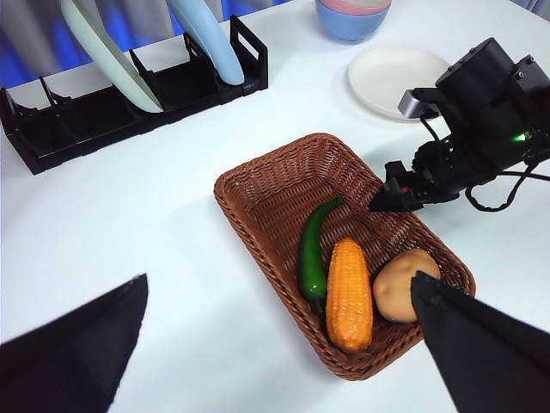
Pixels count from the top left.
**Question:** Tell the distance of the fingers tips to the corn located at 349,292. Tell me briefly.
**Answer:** About 308 mm.

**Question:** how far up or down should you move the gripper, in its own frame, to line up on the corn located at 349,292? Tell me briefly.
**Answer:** Move the gripper 164 mm down.

